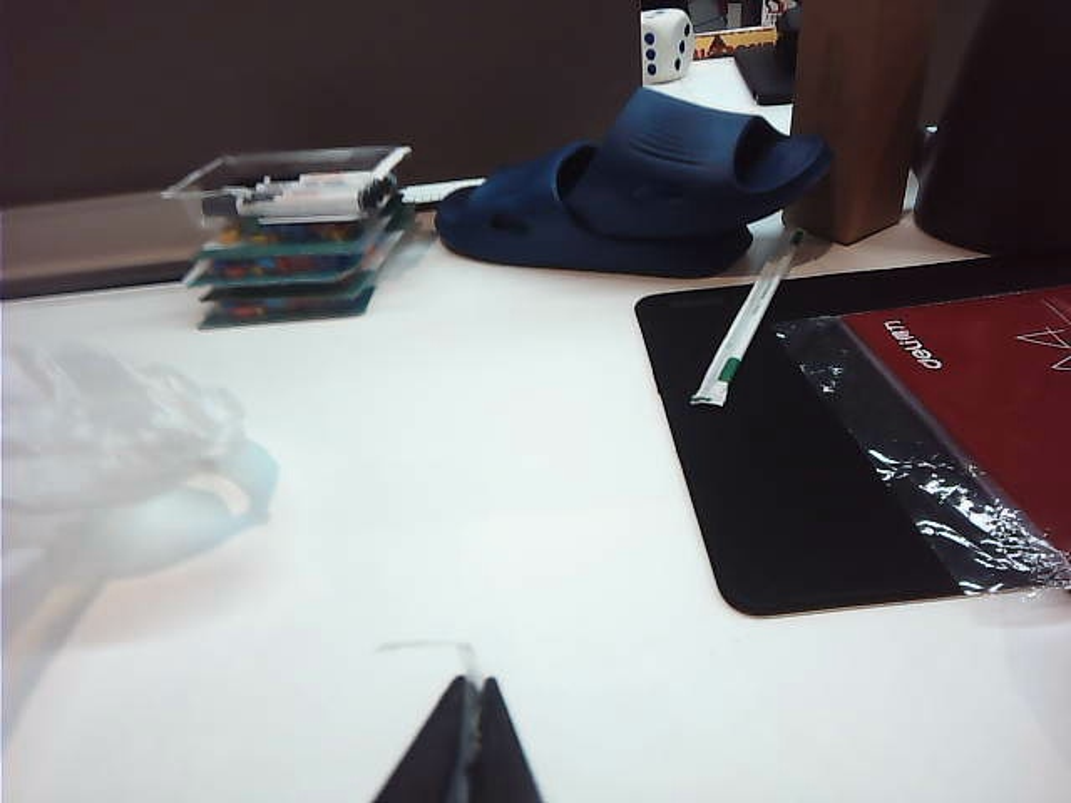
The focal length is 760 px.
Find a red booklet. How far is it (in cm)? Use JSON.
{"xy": [988, 377], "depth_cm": 41.2}
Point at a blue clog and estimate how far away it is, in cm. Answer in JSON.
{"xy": [645, 191], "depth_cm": 54.0}
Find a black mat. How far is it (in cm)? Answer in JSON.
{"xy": [787, 485], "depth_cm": 36.4}
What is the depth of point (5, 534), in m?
0.401
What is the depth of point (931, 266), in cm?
53.0
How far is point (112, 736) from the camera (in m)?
0.291
